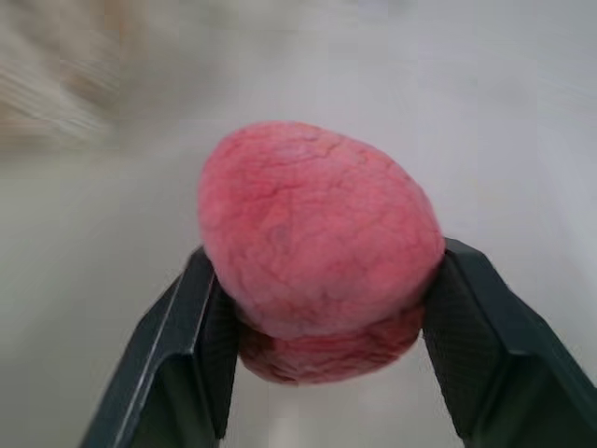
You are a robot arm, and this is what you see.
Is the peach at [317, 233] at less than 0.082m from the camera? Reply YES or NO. YES.
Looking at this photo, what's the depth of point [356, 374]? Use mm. 77mm.
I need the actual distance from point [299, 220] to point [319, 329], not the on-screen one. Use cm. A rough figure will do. 2cm.
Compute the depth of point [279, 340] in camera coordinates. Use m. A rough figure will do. 0.07m.
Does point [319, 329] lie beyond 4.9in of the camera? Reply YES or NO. NO.
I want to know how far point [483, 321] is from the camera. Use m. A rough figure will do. 0.06m.
